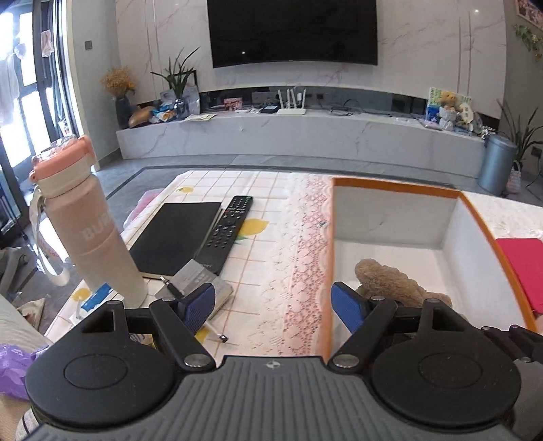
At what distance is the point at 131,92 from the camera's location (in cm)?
187.4

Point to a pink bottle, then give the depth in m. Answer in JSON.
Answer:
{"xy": [91, 224], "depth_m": 0.222}

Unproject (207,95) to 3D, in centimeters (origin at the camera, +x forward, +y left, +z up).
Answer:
(184.7, 53.6, 108.1)

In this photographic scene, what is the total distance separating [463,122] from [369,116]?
0.77 m

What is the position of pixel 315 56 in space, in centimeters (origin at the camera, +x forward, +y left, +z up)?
(141.7, -29.6, 115.4)

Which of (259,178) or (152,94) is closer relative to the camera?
(259,178)

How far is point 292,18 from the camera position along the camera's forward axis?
4.158 feet

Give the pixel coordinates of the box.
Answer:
[335,257]

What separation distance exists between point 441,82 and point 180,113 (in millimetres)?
2054

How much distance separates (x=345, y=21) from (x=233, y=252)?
1698mm

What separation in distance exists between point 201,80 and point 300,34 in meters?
0.88

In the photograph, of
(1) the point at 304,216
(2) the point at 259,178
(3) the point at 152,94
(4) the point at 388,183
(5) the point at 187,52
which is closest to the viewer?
(4) the point at 388,183

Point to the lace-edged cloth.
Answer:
[295,257]

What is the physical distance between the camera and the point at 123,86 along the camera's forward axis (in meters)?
1.69

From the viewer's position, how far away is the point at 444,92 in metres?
1.35

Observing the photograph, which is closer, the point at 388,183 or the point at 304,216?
the point at 388,183

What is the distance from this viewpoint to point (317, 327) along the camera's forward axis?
28.9 centimetres

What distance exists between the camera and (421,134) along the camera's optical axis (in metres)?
1.43

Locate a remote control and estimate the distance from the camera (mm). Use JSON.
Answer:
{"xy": [227, 234], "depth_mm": 416}

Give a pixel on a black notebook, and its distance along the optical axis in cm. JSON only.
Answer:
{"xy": [172, 237], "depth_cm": 42.3}

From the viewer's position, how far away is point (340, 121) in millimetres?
1544

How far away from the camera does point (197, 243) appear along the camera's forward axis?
0.41 meters
